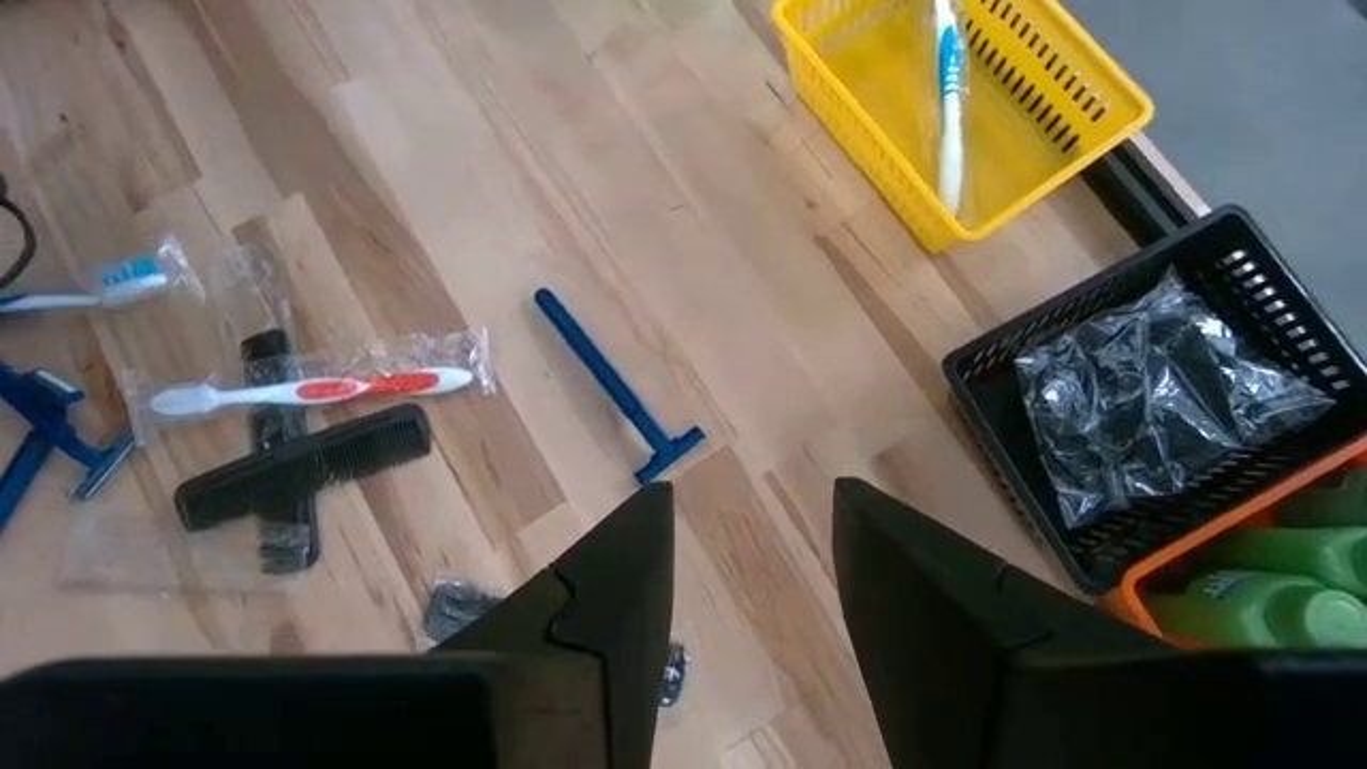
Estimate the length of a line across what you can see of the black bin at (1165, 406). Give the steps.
Real size: about 10.9 cm
Edges: (1093, 278), (1231, 505)
Size in pixels = sqrt((1231 - 1093)^2 + (505 - 278)^2) = 266 px
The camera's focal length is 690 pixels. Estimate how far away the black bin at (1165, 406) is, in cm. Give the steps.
Depth = focal length * real size / size in pixels = 690 * 10.9 / 266 = 28.3 cm
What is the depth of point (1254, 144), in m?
1.262
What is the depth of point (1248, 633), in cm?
24.4
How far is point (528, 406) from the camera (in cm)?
35.3
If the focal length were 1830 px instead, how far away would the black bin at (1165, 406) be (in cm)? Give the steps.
Depth = focal length * real size / size in pixels = 1830 * 10.9 / 266 = 75.0 cm
